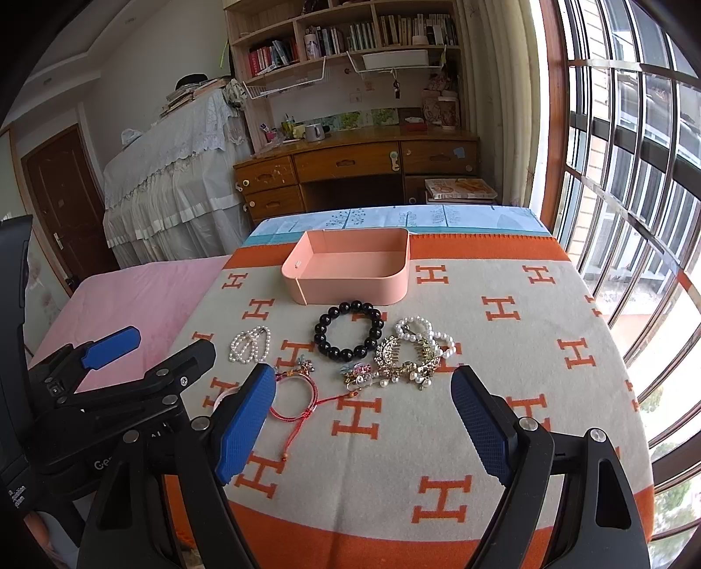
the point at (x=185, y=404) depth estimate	27.9 cm
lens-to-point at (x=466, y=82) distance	89.7 cm
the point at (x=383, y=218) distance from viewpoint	55.0 cm
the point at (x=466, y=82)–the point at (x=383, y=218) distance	104.8 cm
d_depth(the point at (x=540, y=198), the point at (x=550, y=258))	25.8 cm
